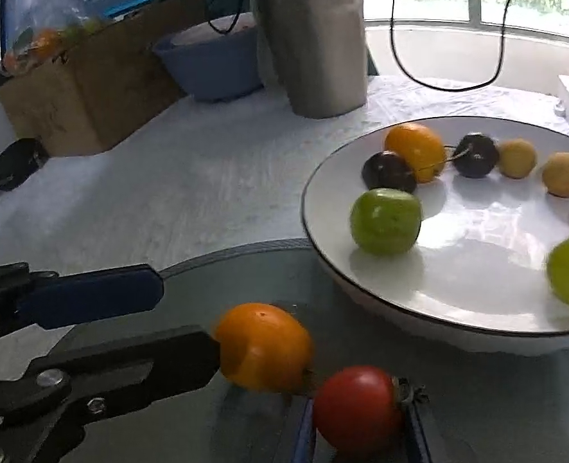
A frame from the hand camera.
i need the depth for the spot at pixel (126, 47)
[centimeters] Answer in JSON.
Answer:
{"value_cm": 40}
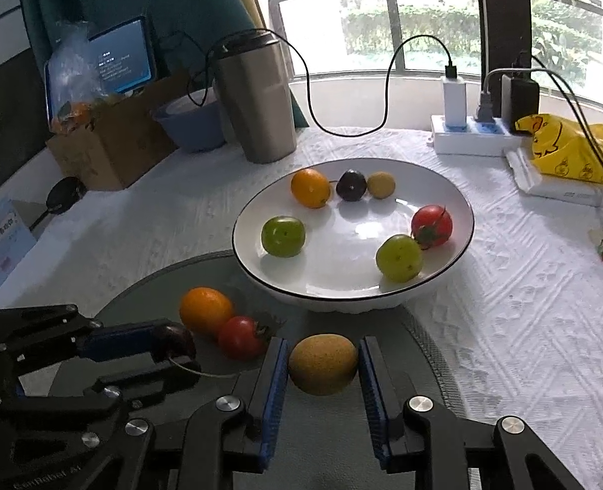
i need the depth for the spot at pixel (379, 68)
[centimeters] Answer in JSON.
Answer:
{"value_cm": 167}
